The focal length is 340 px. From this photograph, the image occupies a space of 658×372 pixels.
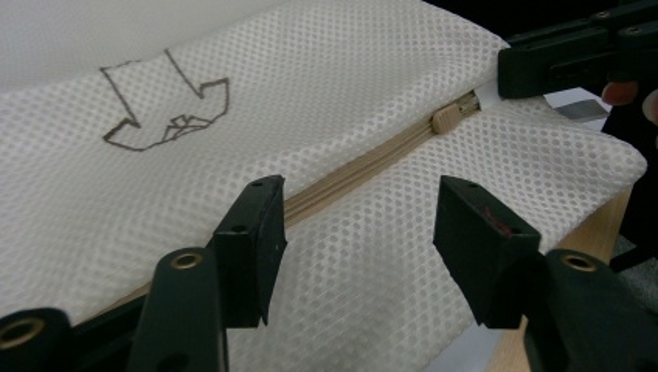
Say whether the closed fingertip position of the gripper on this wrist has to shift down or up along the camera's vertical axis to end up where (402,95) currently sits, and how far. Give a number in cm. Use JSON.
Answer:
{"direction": "up", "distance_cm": 4.7}

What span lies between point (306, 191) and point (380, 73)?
0.254 ft

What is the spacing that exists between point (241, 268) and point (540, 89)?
0.502ft

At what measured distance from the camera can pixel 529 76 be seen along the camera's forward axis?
0.487 ft

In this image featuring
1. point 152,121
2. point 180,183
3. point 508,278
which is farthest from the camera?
point 152,121

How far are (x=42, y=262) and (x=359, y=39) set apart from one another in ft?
0.548

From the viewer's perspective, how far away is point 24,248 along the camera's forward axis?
105mm

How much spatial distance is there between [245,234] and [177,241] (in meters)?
0.046

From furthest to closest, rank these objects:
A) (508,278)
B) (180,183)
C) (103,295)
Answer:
(180,183) > (103,295) > (508,278)

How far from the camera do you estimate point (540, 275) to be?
0.064 m

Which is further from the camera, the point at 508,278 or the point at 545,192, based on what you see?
the point at 545,192

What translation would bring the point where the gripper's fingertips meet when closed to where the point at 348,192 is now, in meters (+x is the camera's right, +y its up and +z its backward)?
(-0.002, 0.005, -0.025)

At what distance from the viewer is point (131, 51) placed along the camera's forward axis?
20.4 cm

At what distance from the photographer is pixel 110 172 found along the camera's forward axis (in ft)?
0.442

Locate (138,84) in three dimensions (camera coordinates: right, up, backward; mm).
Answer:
(-96, 51, -169)

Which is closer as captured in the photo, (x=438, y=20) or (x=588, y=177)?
(x=588, y=177)

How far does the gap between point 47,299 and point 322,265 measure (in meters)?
0.079

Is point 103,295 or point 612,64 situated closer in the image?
point 103,295

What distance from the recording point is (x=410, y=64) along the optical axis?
16.2 cm

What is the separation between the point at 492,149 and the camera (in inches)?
5.85

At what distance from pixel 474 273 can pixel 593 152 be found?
0.353ft

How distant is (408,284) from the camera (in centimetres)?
10.6

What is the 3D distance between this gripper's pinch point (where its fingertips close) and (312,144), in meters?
0.030

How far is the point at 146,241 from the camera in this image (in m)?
0.102

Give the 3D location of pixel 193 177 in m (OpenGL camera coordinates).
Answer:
(-0.048, 0.003, -0.120)

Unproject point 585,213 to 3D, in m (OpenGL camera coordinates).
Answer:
(0.104, -0.011, -0.135)

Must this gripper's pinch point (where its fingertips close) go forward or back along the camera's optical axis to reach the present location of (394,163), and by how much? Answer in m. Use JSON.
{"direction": "forward", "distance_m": 0.028}
